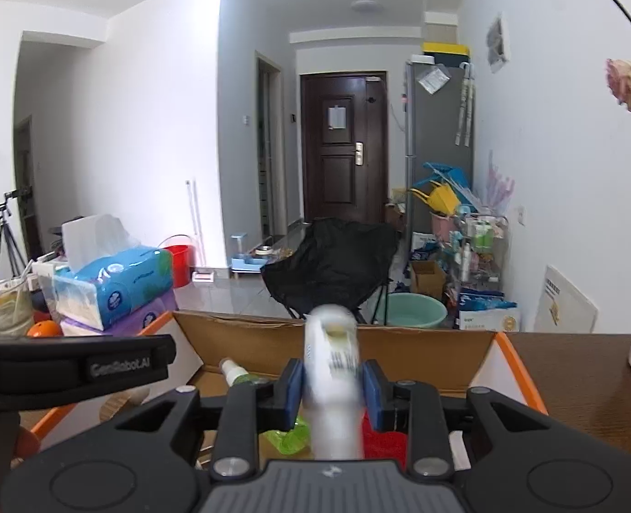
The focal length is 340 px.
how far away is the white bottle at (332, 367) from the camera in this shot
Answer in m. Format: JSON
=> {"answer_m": 0.13}
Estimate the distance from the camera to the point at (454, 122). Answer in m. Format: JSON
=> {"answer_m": 2.49}
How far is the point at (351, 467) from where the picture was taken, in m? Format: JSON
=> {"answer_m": 0.05}
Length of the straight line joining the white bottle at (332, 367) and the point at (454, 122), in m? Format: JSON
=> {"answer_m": 2.86}
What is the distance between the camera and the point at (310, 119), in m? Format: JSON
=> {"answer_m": 4.42}
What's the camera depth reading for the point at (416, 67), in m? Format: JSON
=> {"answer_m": 2.42}
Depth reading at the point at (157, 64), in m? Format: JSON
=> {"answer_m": 2.39}
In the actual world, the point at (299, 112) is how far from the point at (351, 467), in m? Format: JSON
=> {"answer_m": 4.82}
